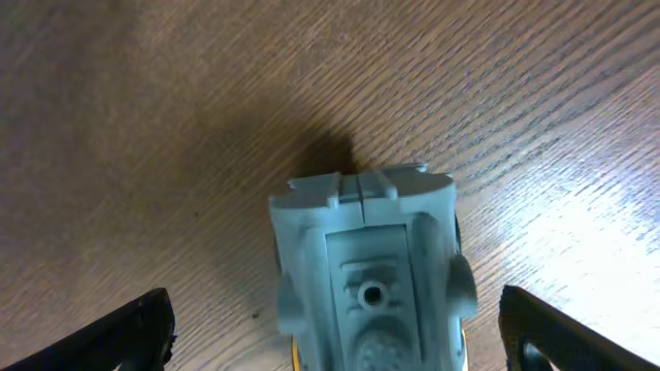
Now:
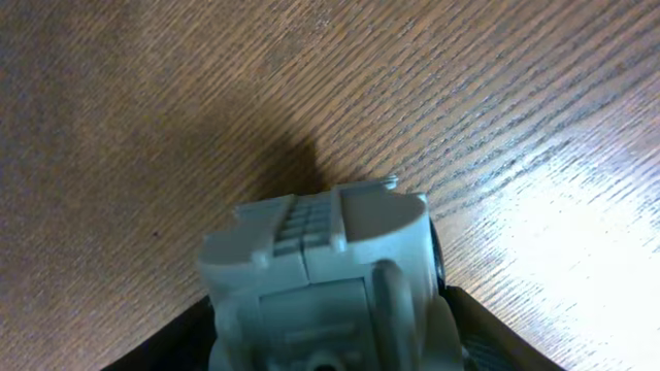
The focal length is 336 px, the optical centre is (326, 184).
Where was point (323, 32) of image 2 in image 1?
[344, 43]
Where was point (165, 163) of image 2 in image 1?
[207, 153]
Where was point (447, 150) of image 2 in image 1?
[450, 145]
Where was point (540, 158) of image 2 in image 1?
[533, 152]
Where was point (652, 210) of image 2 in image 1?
[635, 202]
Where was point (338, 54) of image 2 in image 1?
[357, 61]
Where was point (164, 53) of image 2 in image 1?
[210, 59]
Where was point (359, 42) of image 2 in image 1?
[375, 52]
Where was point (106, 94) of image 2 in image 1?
[160, 93]
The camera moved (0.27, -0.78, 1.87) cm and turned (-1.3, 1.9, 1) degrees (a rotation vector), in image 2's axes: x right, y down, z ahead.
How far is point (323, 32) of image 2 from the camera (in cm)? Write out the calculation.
In image 1: (344, 43)
Lens distortion: small
Without the rotation = (344, 43) rotated by (1.3, -1.9, -1) degrees = (330, 34)
Parallax in x = 330 - 323 = 7 px, too small to triangulate
Depth by eye ≈ 11.0 cm
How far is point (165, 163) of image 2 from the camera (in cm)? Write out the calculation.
In image 1: (207, 153)
Lens distortion: small
Without the rotation = (207, 153) rotated by (1.3, -1.9, -1) degrees = (193, 147)
Parallax in x = 193 - 165 = 28 px
Pixels from centre = 193 - 326 = -133 px
Depth = (focal length · move right - pixels from centre · move ahead) / parallax = (336 · 0.27 - (-133) · 1.87) / 28 = (90.72 - (-248.71)) / 28 = 339.43 / 28 = 12.1 cm
